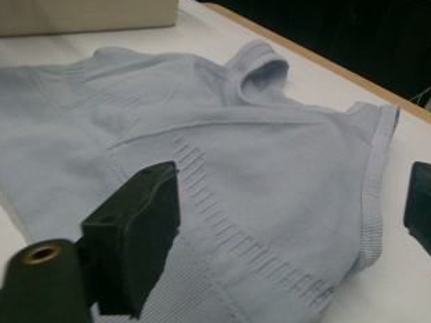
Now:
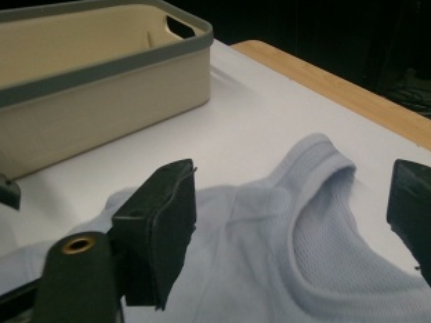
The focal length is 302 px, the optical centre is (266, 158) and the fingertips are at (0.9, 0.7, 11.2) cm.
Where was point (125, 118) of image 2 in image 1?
[106, 13]
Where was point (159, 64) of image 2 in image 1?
out of view
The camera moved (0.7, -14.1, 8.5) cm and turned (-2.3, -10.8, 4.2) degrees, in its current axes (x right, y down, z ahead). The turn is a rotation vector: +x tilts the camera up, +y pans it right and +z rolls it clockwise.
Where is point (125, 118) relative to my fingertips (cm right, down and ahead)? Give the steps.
Same point in image 1: (106, 13)
Lens distortion: small
With the camera's turn undone = (106, 13) rotated by (2.3, 10.8, -4.2) degrees = (161, 20)
Parallax in y = 20 − 118 = -98 px
Pixels from centre = 20 − 158 = -138 px
Depth = (focal length × move down − pixels from centre × move ahead) / parallax = (302 × (-14.1) − (-138) × 8.5) / (-98) = (-4258.2 − (-1173)) / (-98) = -3085.2 / (-98) = 31.5 cm
Right of the camera ≈ -14.8 cm
Down from the camera ≈ -4.3 cm
From the fingertips = (right, down, depth) − fingertips = (-14.8, -4.3, 31.5) − (0.9, 0.7, 11.2) = (-15.7, -5.0, 20.3) cm
Would the fingertips close on that exact spot? no
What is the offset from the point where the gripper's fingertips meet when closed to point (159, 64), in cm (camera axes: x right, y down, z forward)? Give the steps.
Same point in image 1: out of view, so can't triangulate
Estimated depth ≈ 29.8 cm
Right of the camera = (x − centre x) × depth / focal length = (159 − 266) × 29.8 / 302 = -10.6 cm
Down from the camera = (y − centre y) × depth / focal length = (64 − 158) × 29.8 / 302 = -9.3 cm
From the fingertips = (right, down, depth) − fingertips = (-10.6, -9.3, 29.8) − (0.9, 0.7, 11.2) = (-11.5, -10.0, 18.6) cm
Would the fingertips close on that exact spot? no
